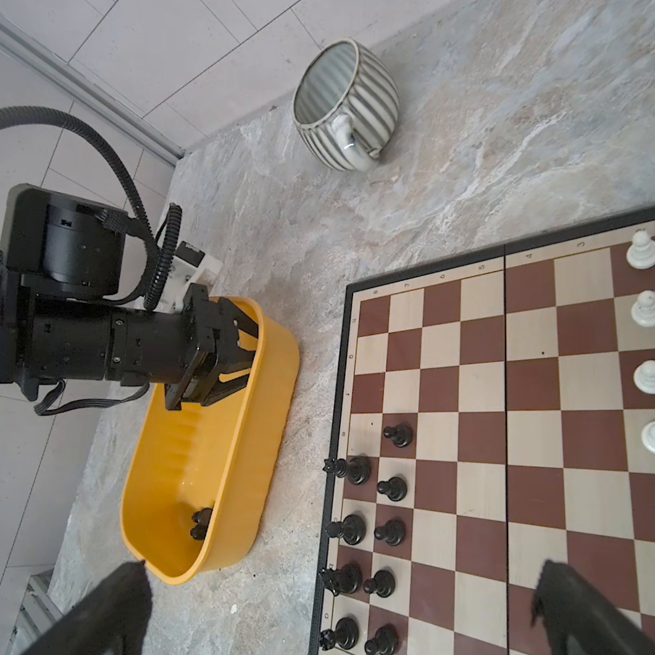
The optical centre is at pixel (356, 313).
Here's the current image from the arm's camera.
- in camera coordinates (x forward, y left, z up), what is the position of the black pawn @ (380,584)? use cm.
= (27.7, -2.7, -14.6)
